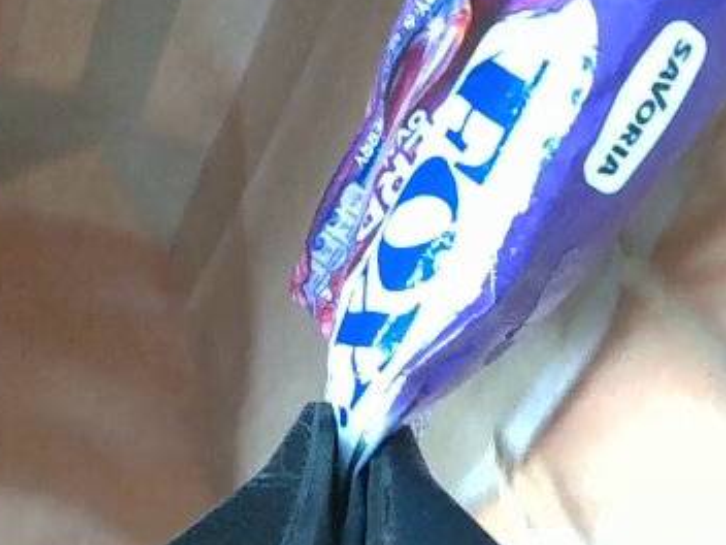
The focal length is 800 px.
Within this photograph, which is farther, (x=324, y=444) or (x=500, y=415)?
(x=500, y=415)

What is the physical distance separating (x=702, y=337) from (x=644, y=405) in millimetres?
23

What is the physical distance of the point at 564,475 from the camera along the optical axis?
0.721ft

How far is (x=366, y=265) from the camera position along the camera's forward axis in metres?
0.133

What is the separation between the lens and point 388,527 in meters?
0.088

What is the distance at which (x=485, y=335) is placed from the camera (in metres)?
0.122

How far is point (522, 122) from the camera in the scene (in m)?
0.122

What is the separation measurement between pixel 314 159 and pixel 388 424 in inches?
9.62

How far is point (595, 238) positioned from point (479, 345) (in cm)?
2.5

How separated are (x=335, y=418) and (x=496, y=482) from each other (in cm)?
12.0

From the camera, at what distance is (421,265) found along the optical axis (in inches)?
4.94

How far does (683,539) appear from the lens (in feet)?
0.613

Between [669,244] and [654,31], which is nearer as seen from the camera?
[654,31]

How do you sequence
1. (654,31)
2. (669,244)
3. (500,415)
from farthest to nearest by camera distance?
(500,415)
(669,244)
(654,31)

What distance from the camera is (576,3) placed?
0.402 feet

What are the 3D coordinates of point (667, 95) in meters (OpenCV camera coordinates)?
(0.046, -0.026, 0.120)

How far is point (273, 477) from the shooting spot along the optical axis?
0.106 m

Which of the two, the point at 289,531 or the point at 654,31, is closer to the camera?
the point at 289,531

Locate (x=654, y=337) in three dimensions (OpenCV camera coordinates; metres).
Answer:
(0.075, 0.017, 0.202)

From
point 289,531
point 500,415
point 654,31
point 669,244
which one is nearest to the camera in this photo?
point 289,531

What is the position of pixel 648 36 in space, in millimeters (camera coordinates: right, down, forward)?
(41, -34, 117)

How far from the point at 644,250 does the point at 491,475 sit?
0.274 feet

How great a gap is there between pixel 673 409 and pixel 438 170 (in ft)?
0.343
